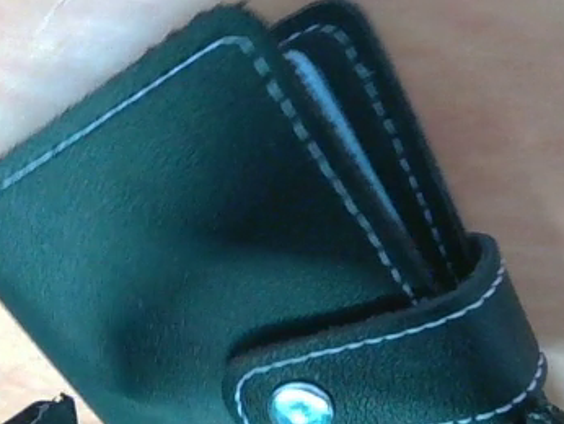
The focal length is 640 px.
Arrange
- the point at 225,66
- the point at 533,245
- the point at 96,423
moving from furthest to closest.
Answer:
the point at 96,423 → the point at 533,245 → the point at 225,66

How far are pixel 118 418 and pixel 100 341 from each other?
0.052 ft

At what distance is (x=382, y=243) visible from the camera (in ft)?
0.268

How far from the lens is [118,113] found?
0.268 feet

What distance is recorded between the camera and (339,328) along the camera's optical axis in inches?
3.41

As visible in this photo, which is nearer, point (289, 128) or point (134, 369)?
point (289, 128)

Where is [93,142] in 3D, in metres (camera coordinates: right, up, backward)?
(-0.025, 0.009, -0.084)

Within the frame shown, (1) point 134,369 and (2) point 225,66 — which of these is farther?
(1) point 134,369

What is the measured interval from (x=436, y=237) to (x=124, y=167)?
43 millimetres

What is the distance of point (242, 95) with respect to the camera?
77 millimetres

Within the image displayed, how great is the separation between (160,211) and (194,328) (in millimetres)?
19

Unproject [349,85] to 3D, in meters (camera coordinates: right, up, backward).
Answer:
(0.009, 0.016, -0.083)

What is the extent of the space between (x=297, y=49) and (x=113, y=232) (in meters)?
0.036

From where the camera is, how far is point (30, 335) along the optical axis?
0.104 metres

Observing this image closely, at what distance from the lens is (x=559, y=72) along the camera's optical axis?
8.5 centimetres

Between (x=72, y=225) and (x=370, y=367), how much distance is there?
0.046 meters

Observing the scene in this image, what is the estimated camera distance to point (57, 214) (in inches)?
3.57

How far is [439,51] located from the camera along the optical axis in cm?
8.8

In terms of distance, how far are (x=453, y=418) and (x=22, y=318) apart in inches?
2.66

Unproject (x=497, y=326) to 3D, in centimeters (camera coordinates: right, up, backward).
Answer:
(2.8, -1.5, -8.4)

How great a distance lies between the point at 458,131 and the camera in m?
0.093

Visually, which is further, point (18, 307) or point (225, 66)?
point (18, 307)

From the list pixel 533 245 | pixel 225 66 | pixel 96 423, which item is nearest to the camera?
pixel 225 66
